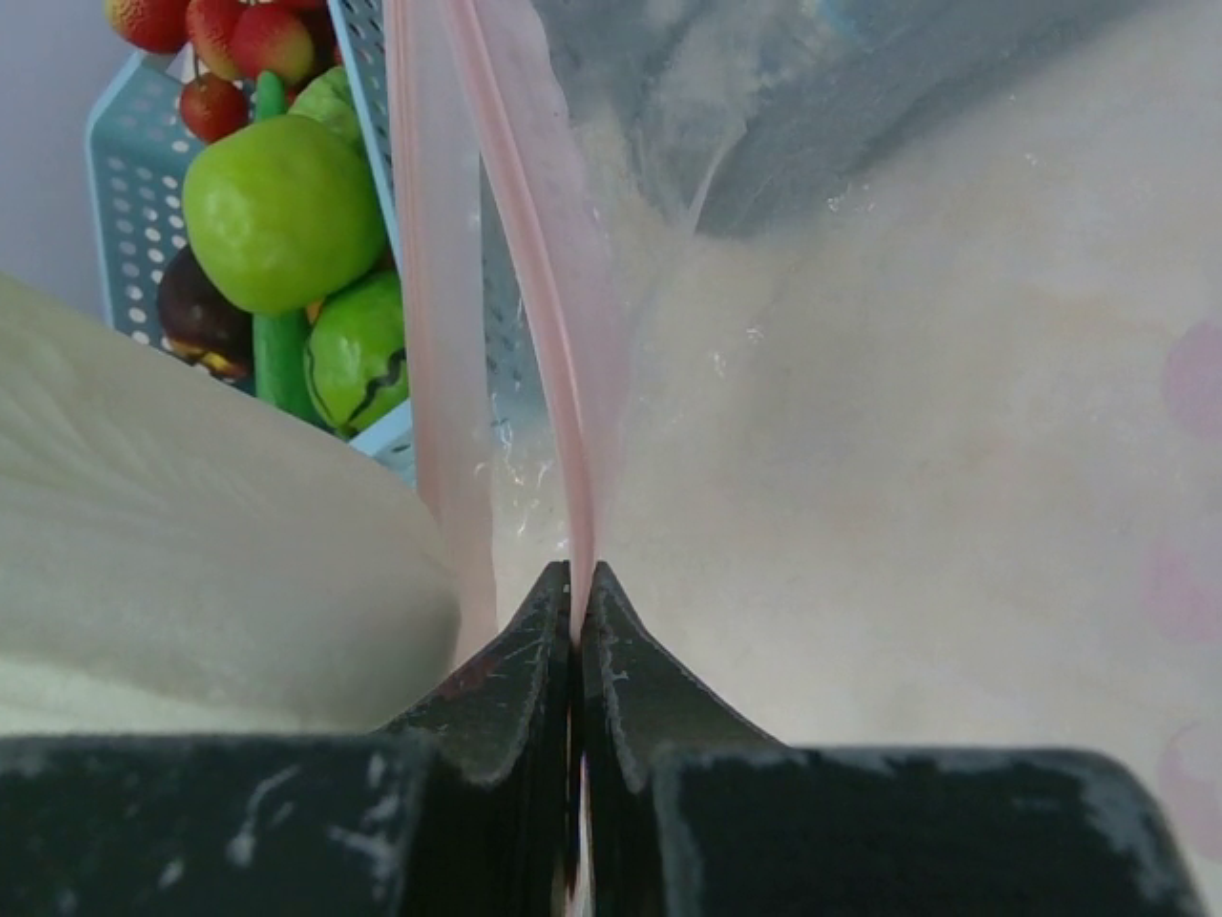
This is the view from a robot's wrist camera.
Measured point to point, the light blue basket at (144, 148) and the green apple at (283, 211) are 25 centimeters apart.
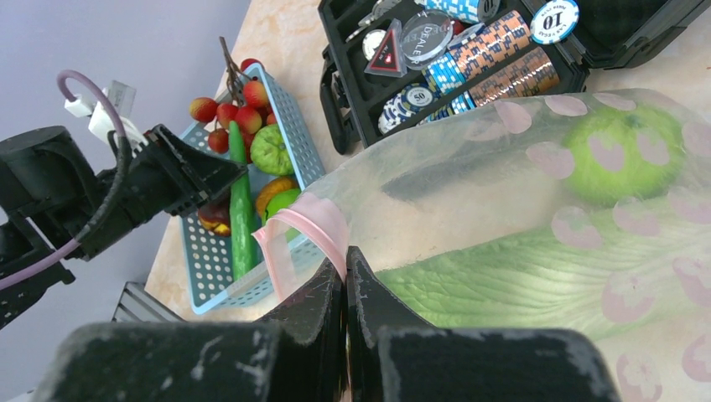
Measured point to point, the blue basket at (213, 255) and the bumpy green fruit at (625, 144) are 49 centimeters apart.
